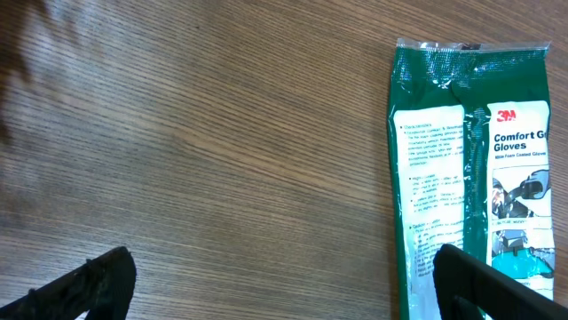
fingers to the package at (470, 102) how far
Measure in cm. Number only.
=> 18.7
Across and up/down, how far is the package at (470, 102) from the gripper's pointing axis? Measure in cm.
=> right: 13.2, up: 2.0
